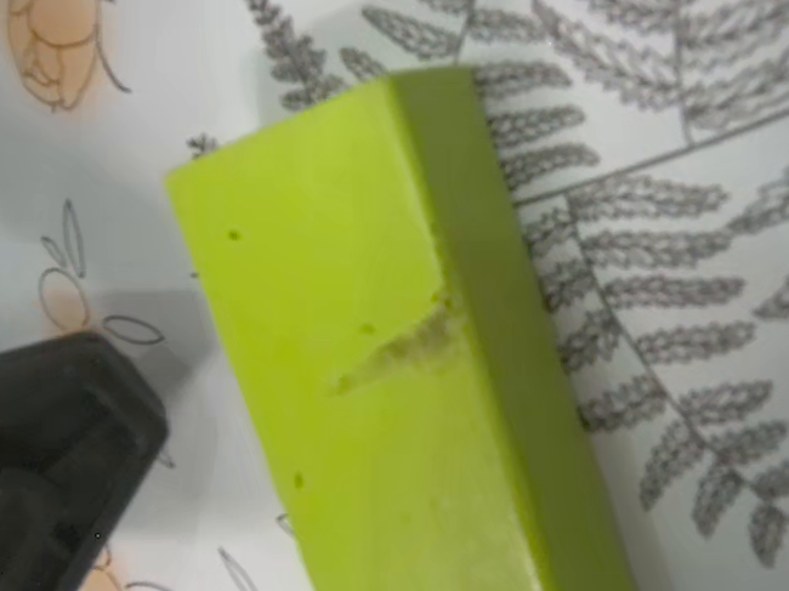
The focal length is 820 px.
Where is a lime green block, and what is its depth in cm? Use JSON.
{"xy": [350, 217], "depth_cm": 7.4}
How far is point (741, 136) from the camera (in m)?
0.071
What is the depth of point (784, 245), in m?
0.072
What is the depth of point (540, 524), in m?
0.075
